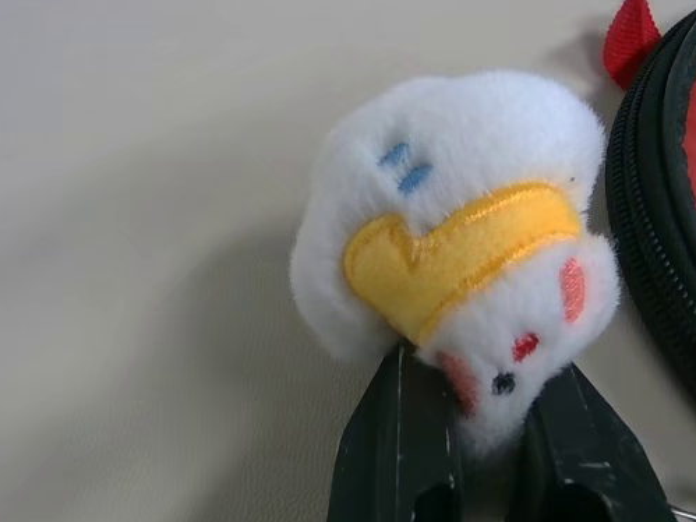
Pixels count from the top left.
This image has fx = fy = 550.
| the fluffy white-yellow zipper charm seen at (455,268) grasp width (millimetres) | 45 |
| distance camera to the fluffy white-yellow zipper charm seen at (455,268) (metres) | 0.07 |
